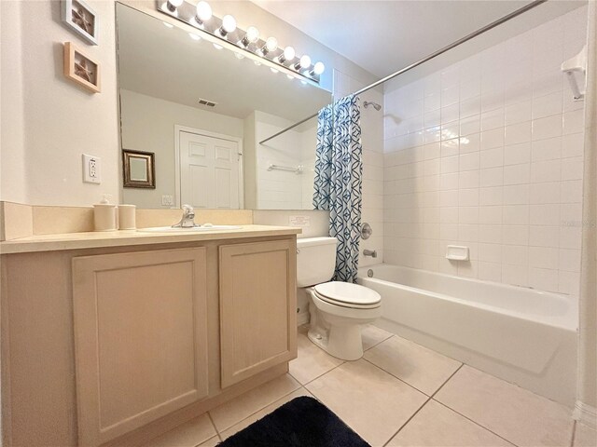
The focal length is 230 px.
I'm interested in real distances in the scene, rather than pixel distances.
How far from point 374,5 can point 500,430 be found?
8.23 feet

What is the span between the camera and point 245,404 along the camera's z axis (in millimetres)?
1069

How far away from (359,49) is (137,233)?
7.62ft

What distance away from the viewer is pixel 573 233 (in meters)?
1.48

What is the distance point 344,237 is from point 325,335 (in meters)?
0.77

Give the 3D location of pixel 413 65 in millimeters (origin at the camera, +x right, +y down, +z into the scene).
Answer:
(826, -1134, 1633)

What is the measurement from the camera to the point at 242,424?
96 cm

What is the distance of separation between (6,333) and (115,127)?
3.14 feet

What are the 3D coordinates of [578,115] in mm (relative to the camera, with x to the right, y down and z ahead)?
(1789, -693, 1453)

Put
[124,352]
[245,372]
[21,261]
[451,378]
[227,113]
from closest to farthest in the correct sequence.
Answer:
[21,261], [124,352], [245,372], [451,378], [227,113]

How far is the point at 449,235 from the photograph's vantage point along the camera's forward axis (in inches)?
81.0

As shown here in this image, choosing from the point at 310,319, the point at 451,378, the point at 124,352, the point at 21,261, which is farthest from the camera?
the point at 310,319

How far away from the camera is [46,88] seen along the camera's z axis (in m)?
0.88

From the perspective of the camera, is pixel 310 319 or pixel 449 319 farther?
pixel 310 319

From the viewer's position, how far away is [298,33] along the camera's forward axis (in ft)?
6.09

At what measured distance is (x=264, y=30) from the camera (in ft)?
5.49

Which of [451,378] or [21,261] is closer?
[21,261]

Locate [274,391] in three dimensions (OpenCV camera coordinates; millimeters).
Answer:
(-120, 848, 1147)

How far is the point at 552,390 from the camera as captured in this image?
1079 mm

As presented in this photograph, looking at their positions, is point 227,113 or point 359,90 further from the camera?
point 359,90

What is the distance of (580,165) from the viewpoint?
57.3 inches

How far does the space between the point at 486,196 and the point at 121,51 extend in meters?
2.61

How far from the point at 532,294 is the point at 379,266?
1.11m
